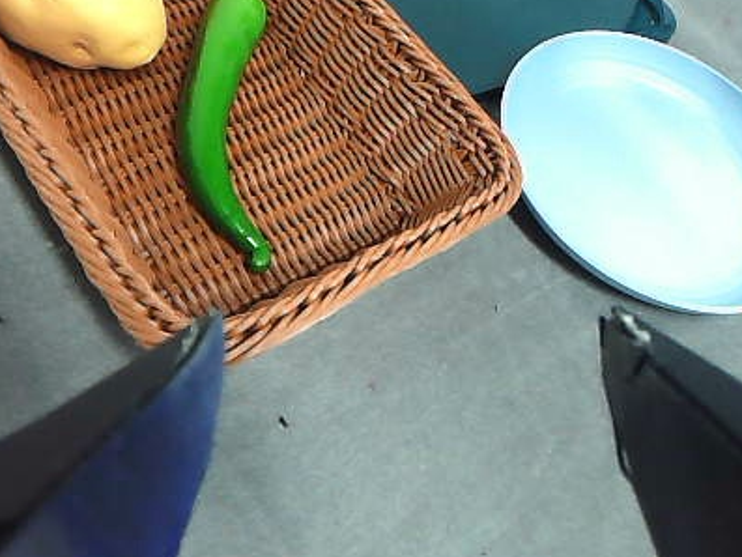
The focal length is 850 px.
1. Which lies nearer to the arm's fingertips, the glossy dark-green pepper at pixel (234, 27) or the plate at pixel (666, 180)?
The glossy dark-green pepper
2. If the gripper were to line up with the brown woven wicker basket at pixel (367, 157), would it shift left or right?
Left
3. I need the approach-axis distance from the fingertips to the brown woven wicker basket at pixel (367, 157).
299mm
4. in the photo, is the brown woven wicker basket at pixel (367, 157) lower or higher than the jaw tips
Higher
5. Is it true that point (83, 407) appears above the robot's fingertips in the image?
No
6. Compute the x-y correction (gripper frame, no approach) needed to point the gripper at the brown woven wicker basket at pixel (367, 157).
Left 25mm and down 78mm
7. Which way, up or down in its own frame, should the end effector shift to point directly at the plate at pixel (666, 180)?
Down
